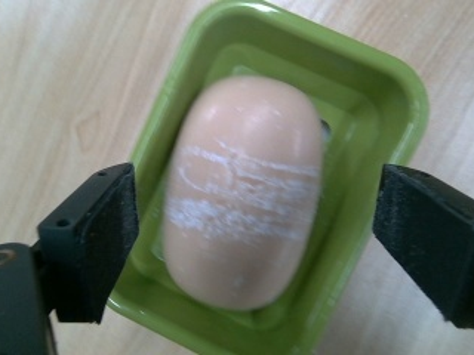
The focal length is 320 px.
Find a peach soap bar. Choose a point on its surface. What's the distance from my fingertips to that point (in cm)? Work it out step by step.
Where the fingertips would meet: at (252, 196), depth ≈ 11.2 cm
Peach soap bar: at (243, 195), depth ≈ 11.3 cm
Forward = object depth − fingertip depth = 11.3 − 11.2 = 0.1 cm
Right of the fingertips ≈ -0.3 cm
Down from the fingertips ≈ 0.0 cm
Total distance = √(forward² + right² + down²) = √(0.1² + (-0.3)² + 0.0²) = 0.3 cm
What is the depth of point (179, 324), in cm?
12.0
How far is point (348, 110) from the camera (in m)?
0.139
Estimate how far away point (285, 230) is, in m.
0.114
